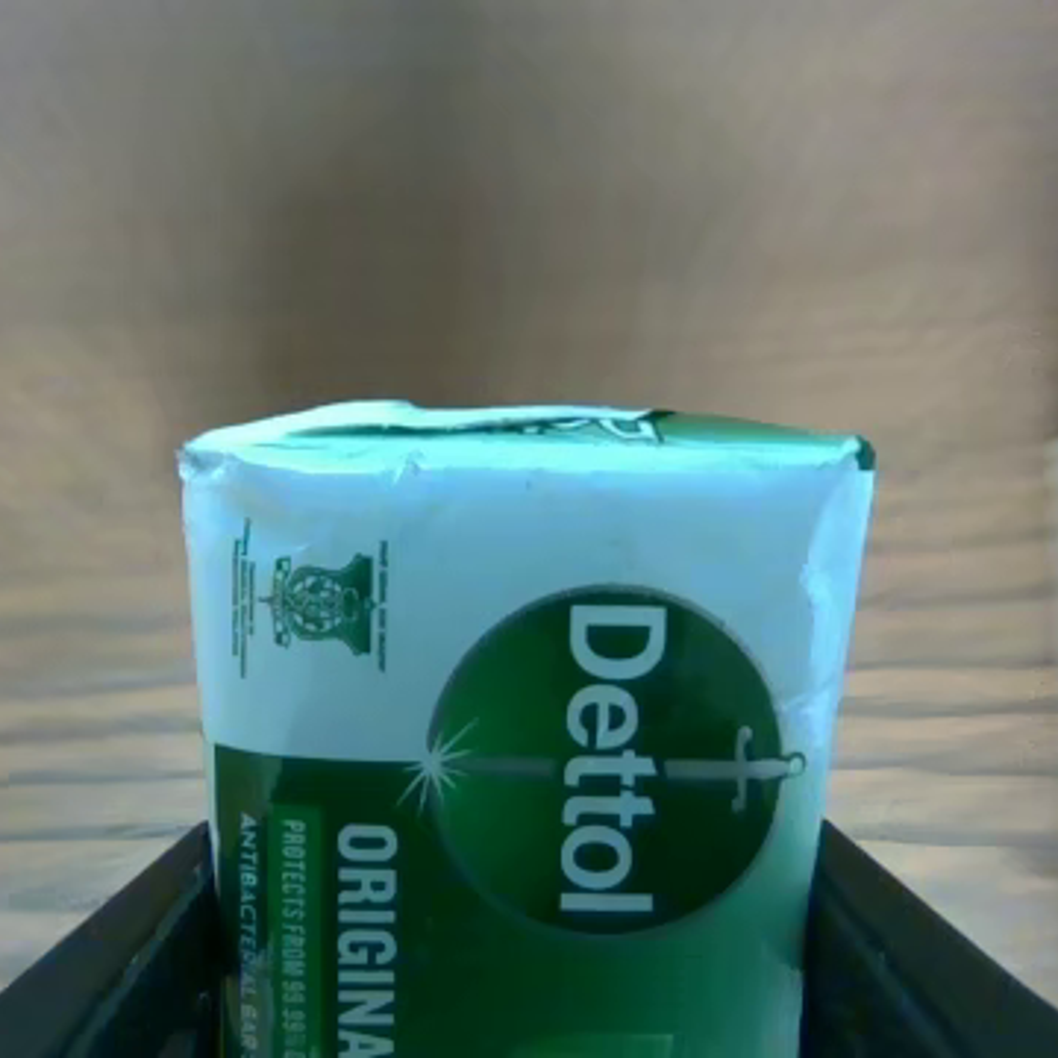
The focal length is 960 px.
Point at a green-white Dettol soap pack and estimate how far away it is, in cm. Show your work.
Location: (527, 592)
Edges: (207, 730), (830, 730)
Apparent size = 830 - 207 = 623 px
Actual size ≈ 4.9 cm
Depth = focal length * actual size / apparent size = 960 * 4.9 / 623 = 7.6 cm
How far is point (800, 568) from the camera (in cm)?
7.2
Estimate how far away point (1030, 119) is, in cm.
21.8
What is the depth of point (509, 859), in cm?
7.2
